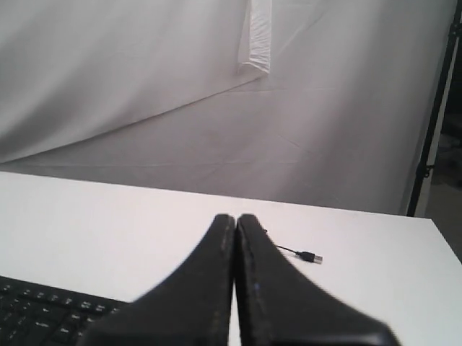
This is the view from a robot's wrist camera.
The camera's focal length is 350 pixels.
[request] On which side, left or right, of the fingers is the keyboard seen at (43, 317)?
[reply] Easy: left.
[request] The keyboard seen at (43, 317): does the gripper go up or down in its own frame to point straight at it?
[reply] You'd move down.
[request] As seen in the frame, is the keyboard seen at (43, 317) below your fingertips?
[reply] Yes.
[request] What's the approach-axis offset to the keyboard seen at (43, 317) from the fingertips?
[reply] I'd say 21.6cm.
